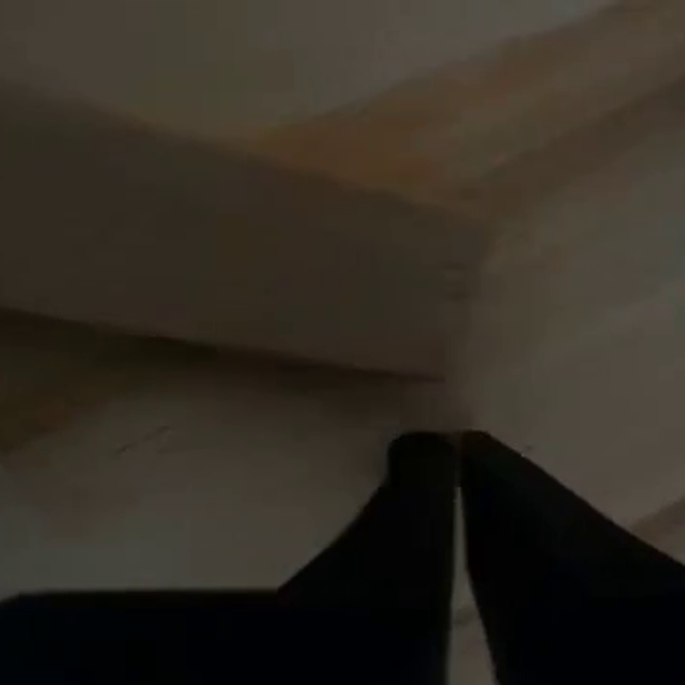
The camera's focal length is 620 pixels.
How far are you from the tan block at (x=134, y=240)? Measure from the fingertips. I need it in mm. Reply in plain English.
Around 64 millimetres, I'd say.
